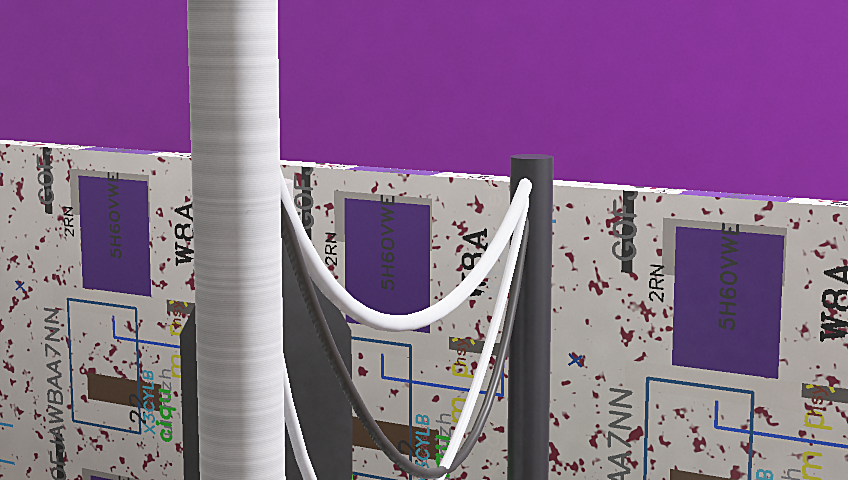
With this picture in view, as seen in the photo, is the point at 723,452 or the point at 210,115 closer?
the point at 210,115

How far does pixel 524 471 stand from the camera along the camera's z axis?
0.733 metres

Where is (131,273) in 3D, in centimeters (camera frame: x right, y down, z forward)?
(-21.4, 2.5, 111.1)

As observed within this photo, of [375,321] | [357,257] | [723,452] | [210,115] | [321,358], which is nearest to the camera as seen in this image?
[210,115]

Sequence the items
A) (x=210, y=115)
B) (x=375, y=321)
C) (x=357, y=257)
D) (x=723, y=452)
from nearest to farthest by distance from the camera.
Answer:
(x=210, y=115) < (x=375, y=321) < (x=723, y=452) < (x=357, y=257)

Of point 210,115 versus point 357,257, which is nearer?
point 210,115

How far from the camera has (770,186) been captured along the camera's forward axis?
3.859 metres

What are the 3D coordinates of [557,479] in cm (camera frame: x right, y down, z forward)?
(8.5, 15.3, 96.5)

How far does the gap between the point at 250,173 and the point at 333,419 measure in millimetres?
341

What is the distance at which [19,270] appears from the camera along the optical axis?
3.821ft

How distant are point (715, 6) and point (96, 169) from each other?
9.833ft

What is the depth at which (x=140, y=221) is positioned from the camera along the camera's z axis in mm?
1099

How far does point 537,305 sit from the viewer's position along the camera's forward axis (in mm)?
719

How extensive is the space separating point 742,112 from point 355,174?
9.896 feet

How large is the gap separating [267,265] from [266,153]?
33 millimetres

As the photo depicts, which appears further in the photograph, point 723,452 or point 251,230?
point 723,452

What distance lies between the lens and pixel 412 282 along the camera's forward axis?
995mm

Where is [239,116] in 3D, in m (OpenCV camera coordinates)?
(-0.053, -0.035, 0.435)

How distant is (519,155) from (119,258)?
480mm

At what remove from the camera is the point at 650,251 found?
911mm

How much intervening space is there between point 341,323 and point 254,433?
319mm

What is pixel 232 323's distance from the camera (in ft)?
1.460

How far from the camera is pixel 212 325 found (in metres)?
0.447
